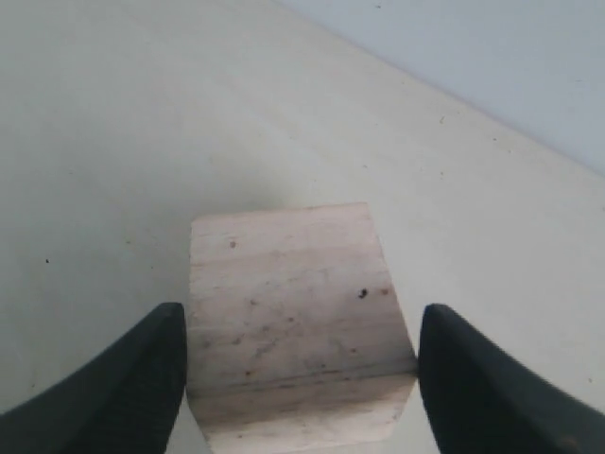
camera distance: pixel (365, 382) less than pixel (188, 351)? yes
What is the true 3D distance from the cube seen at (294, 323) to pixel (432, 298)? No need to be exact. 4 in
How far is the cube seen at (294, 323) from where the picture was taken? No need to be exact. 5 in
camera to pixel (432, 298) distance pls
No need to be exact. 8 in
